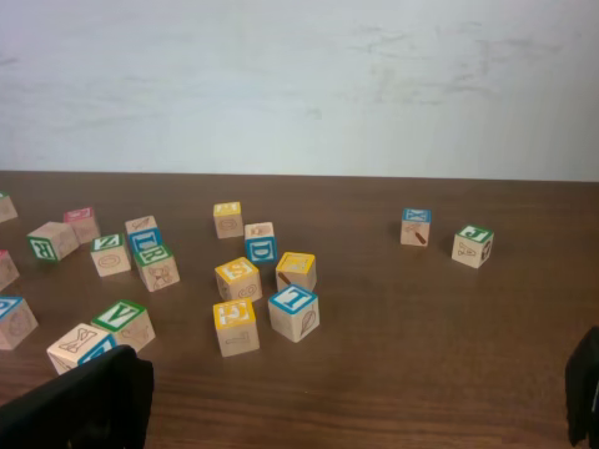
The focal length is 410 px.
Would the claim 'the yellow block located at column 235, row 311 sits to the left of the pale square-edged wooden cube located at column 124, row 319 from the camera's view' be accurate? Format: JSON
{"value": "no"}
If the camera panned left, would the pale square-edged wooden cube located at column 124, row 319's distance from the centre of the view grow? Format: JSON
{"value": "no"}
